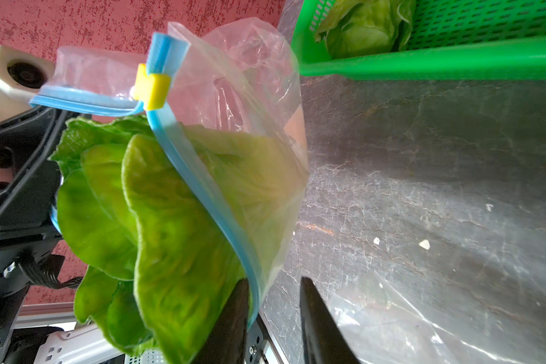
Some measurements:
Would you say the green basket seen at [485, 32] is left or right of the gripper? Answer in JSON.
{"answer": "right"}
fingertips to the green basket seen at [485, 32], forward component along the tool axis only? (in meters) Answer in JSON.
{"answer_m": 0.177}
